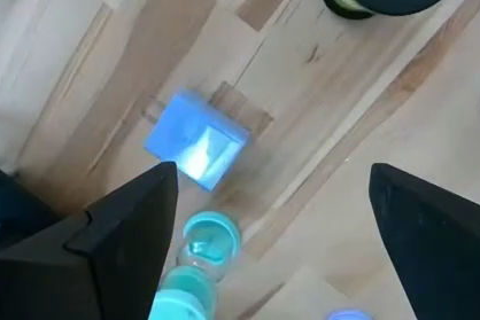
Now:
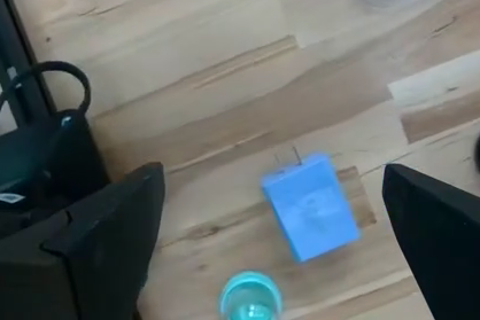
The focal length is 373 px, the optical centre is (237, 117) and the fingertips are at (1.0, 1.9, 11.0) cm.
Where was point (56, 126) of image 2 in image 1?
out of view
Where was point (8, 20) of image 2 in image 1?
out of view
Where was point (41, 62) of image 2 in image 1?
out of view
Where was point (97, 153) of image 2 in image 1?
[29, 192]
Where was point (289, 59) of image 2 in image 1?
[112, 27]
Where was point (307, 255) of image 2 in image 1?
[212, 184]
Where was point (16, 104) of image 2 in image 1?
out of view
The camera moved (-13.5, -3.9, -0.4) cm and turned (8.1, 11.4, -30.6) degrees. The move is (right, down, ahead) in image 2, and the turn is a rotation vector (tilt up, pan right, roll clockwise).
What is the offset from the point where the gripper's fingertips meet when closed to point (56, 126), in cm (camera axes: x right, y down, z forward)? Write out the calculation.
Same point in image 1: out of view, so can't triangulate
Depth by eye ≈ 23.0 cm
Right of the camera = (x - centre x) × depth / focal length = (56 - 237) × 23.0 / 373 = -11.2 cm
Down from the camera = (y - centre y) × depth / focal length = (126 - 117) × 23.0 / 373 = 0.6 cm
Offset = (right, down, depth) - fingertips = (-11.2, 0.6, 23.0) - (1.0, 1.9, 11.0) = (-12.2, -1.3, 12.0) cm
Between the fingers? no
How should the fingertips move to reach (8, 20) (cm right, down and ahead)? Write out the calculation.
Same point in image 1: out of view, so can't triangulate
Depth by eye ≈ 24.4 cm
Right of the camera ≈ -15.1 cm
Down from the camera ≈ -6.5 cm
Offset = (right, down, depth) - fingertips = (-15.1, -6.5, 24.4) - (1.0, 1.9, 11.0) = (-16.1, -8.4, 13.4) cm
Between the fingers? no
